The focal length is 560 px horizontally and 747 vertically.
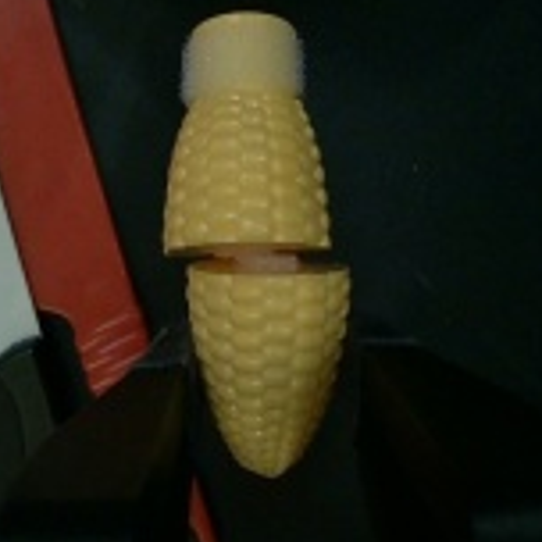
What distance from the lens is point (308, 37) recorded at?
17.3cm

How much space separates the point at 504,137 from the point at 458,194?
0.021 metres

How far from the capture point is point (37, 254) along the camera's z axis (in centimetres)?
16.0

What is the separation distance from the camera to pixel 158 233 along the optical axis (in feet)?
0.555

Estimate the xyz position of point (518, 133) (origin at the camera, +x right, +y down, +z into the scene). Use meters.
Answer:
(0.082, -0.034, 0.189)

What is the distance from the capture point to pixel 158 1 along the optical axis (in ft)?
0.536

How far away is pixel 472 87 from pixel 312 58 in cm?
5.4

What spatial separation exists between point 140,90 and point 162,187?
22 mm

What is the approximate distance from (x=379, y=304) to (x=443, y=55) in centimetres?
6.4

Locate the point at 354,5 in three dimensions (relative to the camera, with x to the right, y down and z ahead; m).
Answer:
(0.026, -0.062, 0.175)

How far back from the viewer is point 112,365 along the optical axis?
0.168 m

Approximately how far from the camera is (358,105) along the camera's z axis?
0.584 ft

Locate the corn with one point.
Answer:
(247, 254)

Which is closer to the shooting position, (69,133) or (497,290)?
(69,133)

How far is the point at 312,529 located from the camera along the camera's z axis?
194mm

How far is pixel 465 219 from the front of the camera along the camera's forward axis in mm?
189
